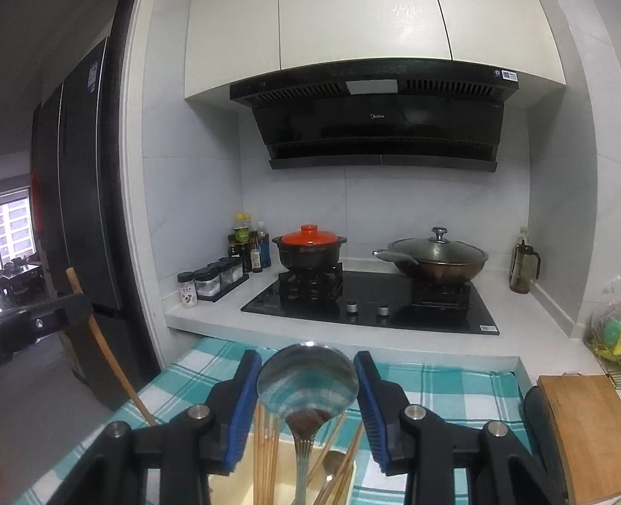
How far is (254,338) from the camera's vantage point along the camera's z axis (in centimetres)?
71.9

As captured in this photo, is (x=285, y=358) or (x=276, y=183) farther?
(x=276, y=183)

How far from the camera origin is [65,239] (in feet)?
2.967

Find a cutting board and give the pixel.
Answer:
[589,438]

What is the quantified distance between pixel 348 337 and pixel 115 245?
2.419 feet

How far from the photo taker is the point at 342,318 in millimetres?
751

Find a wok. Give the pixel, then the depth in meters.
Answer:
(438,260), 0.702 meters

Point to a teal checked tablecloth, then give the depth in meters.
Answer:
[459,392], 0.493 meters

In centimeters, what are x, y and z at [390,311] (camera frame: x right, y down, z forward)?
(22.6, 16.4, 77.2)

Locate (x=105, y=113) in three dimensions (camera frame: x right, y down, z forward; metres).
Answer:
(-0.622, -0.452, 0.632)

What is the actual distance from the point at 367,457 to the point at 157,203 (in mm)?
862

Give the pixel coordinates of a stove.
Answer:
[371, 306]

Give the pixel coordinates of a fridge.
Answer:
[75, 221]

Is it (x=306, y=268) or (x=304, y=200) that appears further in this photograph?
(x=304, y=200)

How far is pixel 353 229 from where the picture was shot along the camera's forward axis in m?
1.159

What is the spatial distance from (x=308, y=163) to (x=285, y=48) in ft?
1.544

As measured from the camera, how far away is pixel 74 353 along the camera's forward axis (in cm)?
127.7

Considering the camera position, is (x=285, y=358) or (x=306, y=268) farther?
(x=306, y=268)

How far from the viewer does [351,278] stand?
1.045 metres

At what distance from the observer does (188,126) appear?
886mm

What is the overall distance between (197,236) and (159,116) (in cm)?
45.8

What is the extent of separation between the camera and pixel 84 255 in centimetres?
85.9

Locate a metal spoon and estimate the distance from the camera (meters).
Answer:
(306, 381), 0.103 meters
